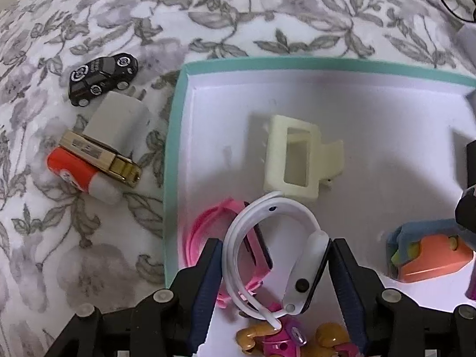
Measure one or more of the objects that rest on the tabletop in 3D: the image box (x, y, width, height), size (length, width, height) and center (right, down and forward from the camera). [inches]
white power adapter: [83, 91, 67, 66], [1.7, 1.7, 1.0], [-3.6, -1.6, 7.7] in

